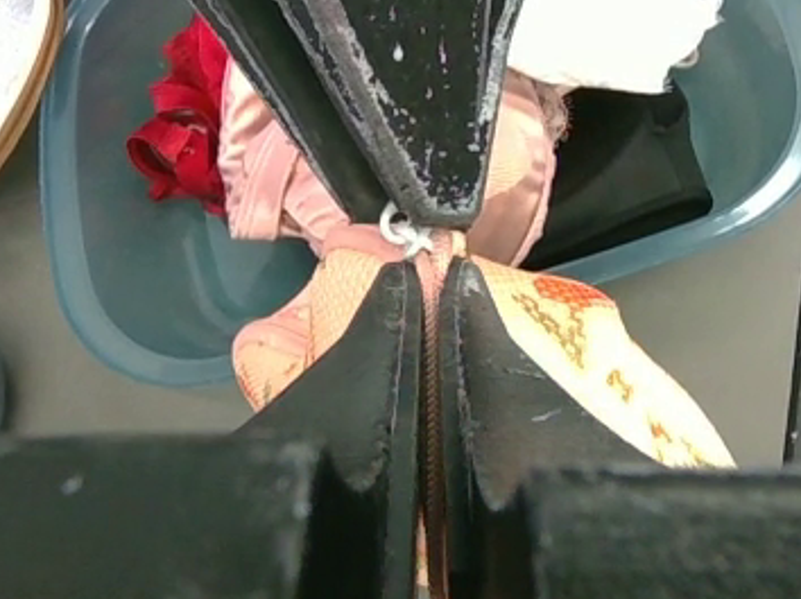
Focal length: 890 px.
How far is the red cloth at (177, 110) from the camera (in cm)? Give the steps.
Actual size ≈ 9.3 cm
Opposite edges: (176, 197), (178, 34)
Apparent size = √((178 − 176)² + (197 − 34)²) = 163 px
Depth = focal length × actual size / apparent size = 890 × 9.3 / 163 = 50.8 cm
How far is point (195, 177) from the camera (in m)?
0.465
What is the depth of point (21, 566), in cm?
3.2
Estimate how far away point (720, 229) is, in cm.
35.0
